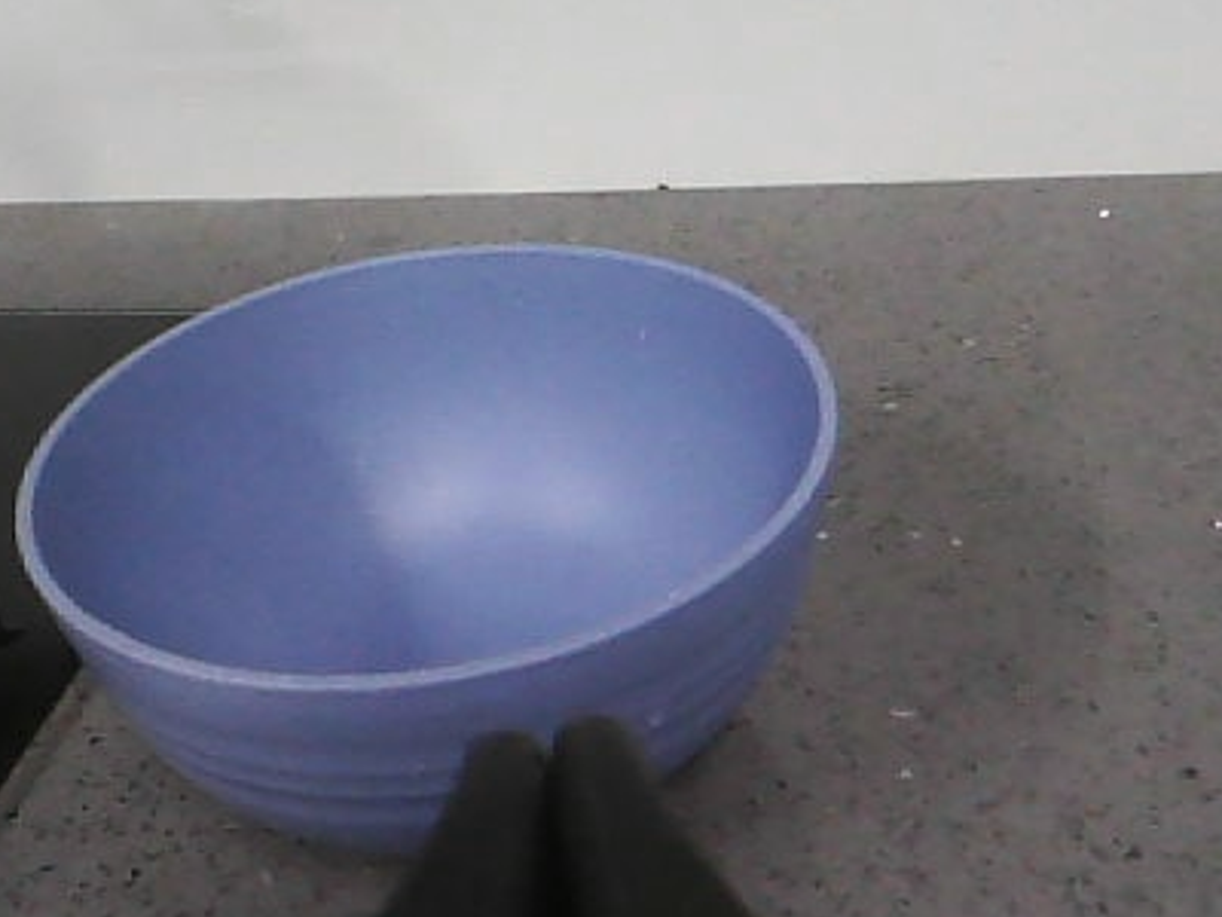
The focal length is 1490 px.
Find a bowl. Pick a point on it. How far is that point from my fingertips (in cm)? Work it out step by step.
Where the fingertips would meet: pixel (567, 836), depth ≈ 11.7 cm
Bowl: pixel (444, 524), depth ≈ 34.6 cm
Forward = object depth − fingertip depth = 34.6 − 11.7 = 22.9 cm
Right of the fingertips ≈ -2.7 cm
Down from the fingertips ≈ -1.0 cm
Total distance = √(forward² + right² + down²) = √(22.9² + (-2.7)² + (-1.0)²) = 23.1 cm
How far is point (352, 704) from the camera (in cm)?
21.1
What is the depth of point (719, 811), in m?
0.283
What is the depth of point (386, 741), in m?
0.212
